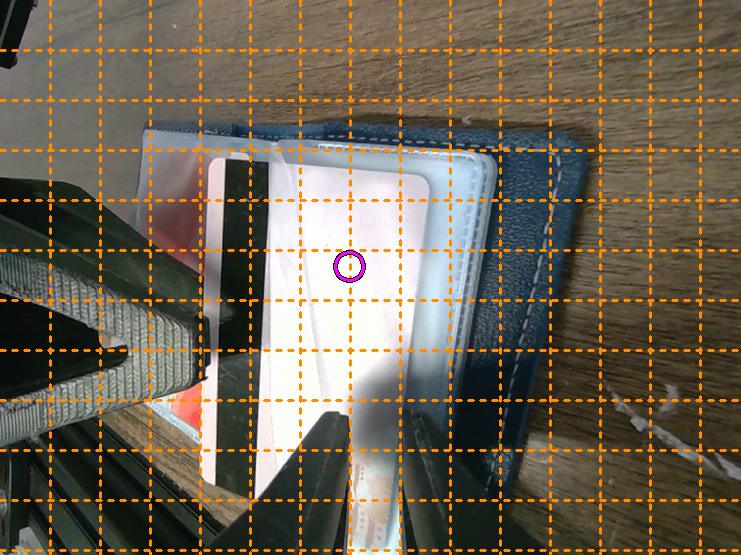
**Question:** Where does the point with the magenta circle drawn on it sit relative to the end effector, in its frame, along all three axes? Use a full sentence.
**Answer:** Your fingertips get to the point with the magenta circle drawn on it if you move the hand 0.2 in left, 1.2 in up and 0.8 in forward.

